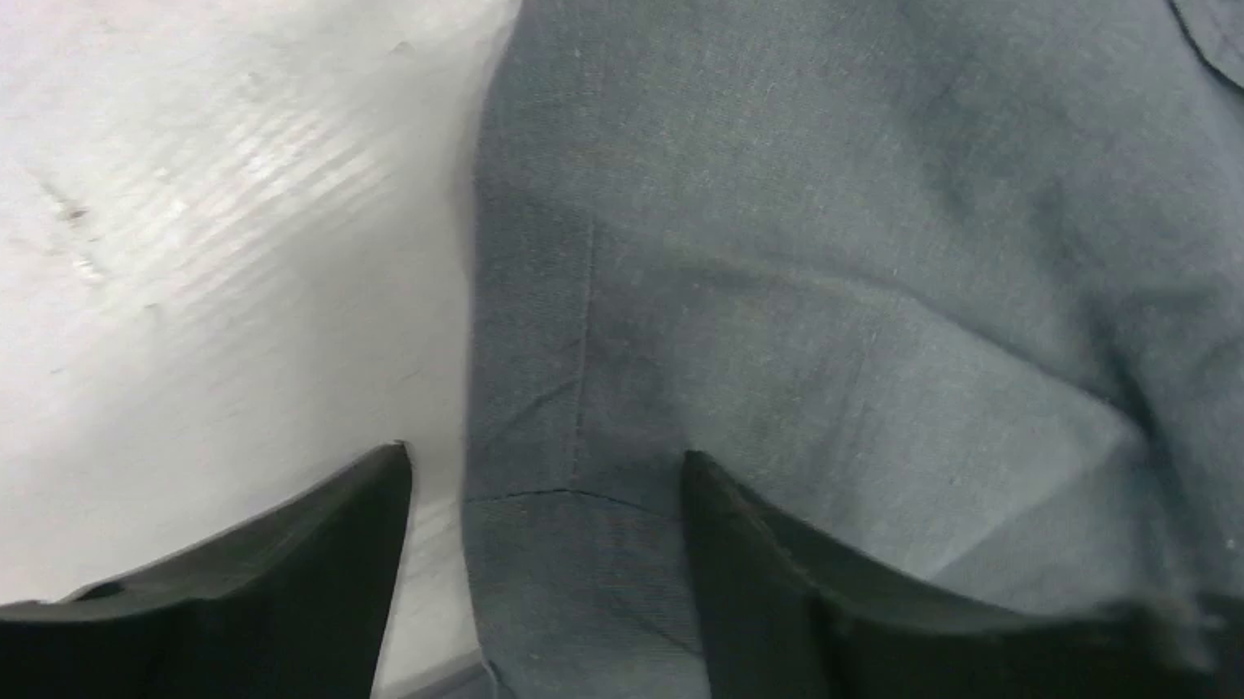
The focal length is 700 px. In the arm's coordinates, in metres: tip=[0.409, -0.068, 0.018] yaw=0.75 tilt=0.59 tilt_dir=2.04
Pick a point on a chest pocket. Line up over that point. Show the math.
Chest pocket: pixel (1223, 30)
Spot straight below the gripper: (538, 444)
Error right in the image ≈ 0.149 m
Error up in the image ≈ 0.088 m
Image right, in the arm's axes = (cos(yaw), sin(yaw)) = (cos(0.75), sin(0.75)) = (0.732, 0.682)
Image up, in the arm's axes = (-sin(yaw), cos(yaw)) = (-0.682, 0.732)
Move = error right * image right + error up * image up = 0.149 * (0.732, 0.682) + 0.088 * (-0.682, 0.732) = (0.049, 0.166) m
New position = tip + move = (0.409, -0.068) + (0.049, 0.166) = (0.458, 0.098) m
Length of the move = sqrt(0.049^2 + 0.166^2) = 0.173 m
Lined up already (within 0.02 m)? 0.173 >= 0.02, so no
